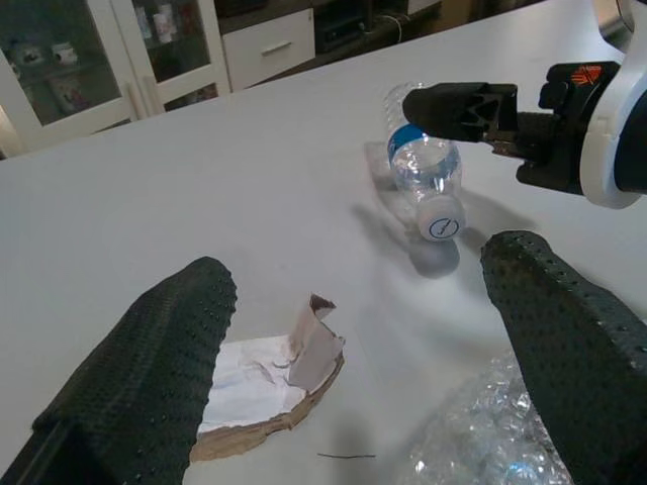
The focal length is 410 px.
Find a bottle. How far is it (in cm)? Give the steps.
Pixel: (423, 161)
Edge pixels: (392, 172), (457, 151)
Size in the image = √((457 − 392)² + (172 − 151)²) = 68 px
Real size ≈ 4.9 cm
Depth = focal length × real size ÷ size in the image = 410 × 4.9 ÷ 68 = 29.5 cm
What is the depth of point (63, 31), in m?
0.941
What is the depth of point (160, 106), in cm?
116.9
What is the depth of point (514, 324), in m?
0.088
